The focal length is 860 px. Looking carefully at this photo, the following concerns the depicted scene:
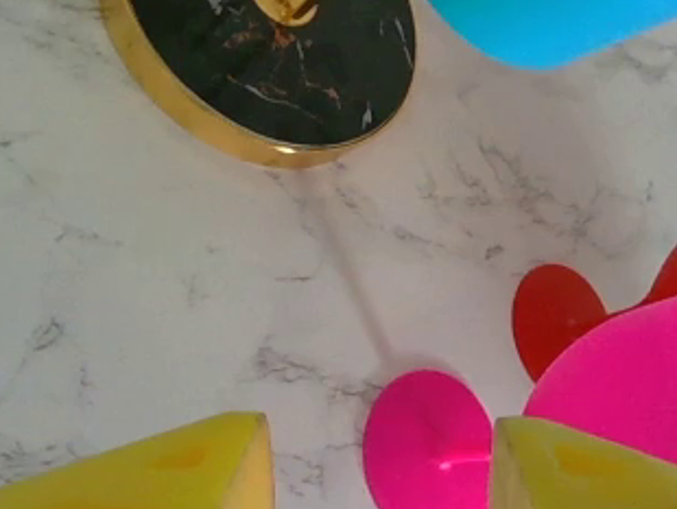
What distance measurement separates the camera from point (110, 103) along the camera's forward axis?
339 mm

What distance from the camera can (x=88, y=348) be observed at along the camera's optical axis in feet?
1.018

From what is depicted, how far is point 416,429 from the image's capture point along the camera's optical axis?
37.7cm

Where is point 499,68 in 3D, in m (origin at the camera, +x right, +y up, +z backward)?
(0.092, 0.106, -0.478)

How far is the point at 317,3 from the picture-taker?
0.385 m

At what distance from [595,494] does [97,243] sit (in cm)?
27.4

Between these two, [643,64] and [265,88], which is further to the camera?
[643,64]

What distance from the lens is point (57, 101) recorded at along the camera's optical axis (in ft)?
1.073

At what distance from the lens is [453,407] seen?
392 millimetres

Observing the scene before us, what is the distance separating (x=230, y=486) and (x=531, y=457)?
2.8cm

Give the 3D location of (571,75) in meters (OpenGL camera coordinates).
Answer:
(0.144, 0.110, -0.515)

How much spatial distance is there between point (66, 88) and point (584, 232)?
0.292 m

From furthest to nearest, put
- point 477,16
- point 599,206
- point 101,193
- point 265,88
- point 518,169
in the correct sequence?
point 599,206 → point 518,169 → point 265,88 → point 101,193 → point 477,16

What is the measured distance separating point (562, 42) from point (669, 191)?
0.385m

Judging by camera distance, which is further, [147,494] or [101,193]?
[101,193]

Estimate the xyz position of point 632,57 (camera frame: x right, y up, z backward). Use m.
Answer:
(0.198, 0.132, -0.559)

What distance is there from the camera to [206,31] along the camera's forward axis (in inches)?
13.73

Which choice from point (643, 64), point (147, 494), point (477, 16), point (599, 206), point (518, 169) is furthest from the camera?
point (643, 64)

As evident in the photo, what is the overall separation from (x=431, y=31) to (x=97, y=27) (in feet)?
0.612

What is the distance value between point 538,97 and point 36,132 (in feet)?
0.951

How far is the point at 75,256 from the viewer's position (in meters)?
0.316

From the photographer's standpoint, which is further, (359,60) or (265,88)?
(359,60)

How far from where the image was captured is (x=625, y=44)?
0.560m
